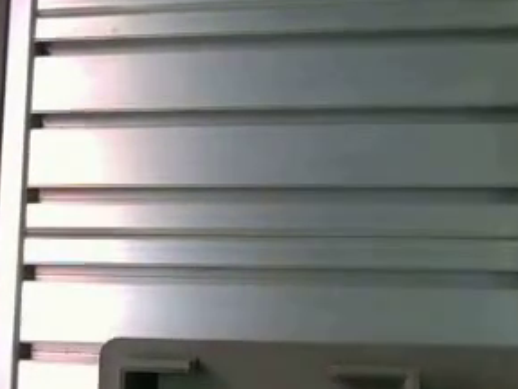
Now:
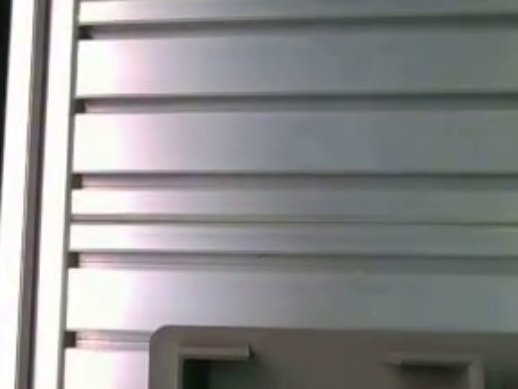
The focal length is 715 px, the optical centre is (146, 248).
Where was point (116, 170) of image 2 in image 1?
[72, 184]
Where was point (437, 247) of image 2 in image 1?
[387, 261]
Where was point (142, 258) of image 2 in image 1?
[98, 271]
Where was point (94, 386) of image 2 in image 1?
out of view
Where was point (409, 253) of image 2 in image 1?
[358, 266]
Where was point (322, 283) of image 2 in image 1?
[272, 296]
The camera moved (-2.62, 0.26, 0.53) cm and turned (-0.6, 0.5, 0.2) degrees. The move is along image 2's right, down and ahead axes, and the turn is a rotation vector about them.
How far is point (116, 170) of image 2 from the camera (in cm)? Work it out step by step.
In image 1: (72, 184)
Lens distortion: small
Without the rotation = (72, 184) rotated by (0.6, -0.5, -0.2) degrees = (65, 177)
Parallax in x = 65 - 116 = -51 px
Pixels from centre = 65 - 146 = -81 px
Depth = (focal length · move right - pixels from centre · move ahead) / parallax = (715 · (-2.62) - (-81) · 0.53) / (-51) = (-1873.3 - (-42.93)) / (-51) = -1830.37 / (-51) = 35.9 cm
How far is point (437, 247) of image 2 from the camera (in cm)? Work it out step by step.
In image 1: (387, 261)
Lens distortion: small
Without the rotation = (387, 261) rotated by (0.6, -0.5, -0.2) degrees = (380, 253)
Parallax in x = 380 - 437 = -57 px
Pixels from centre = 380 - 146 = 234 px
Depth = (focal length · move right - pixels from centre · move ahead) / parallax = (715 · (-2.62) - 234 · 0.53) / (-57) = (-1873.3 - 124.02) / (-57) = -1997.32 / (-57) = 35.0 cm
